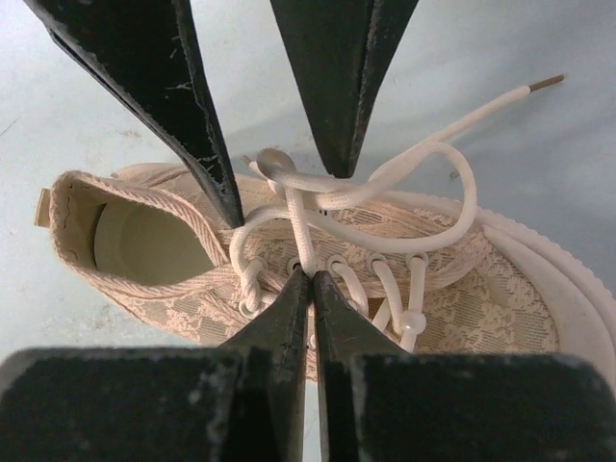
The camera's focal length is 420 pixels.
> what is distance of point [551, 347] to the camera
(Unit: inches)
Close to 5.8 inches.
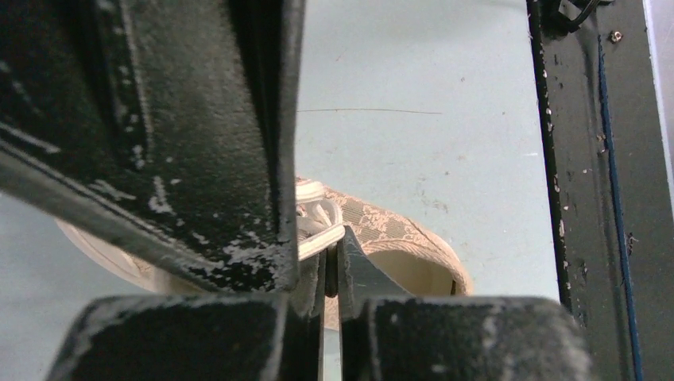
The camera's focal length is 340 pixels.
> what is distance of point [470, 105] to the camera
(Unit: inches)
Close to 10.9 inches.
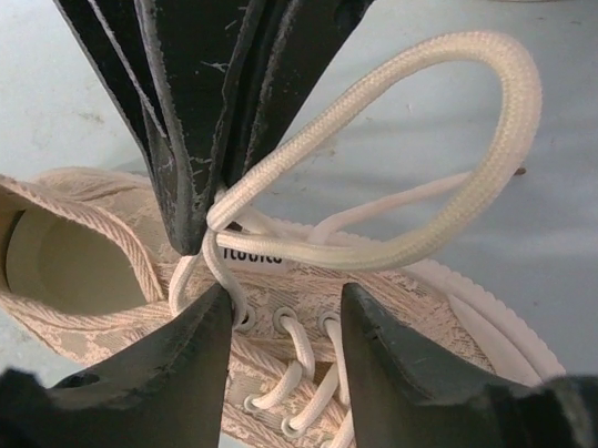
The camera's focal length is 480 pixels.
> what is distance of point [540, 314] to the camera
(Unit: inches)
Close to 8.2 inches.
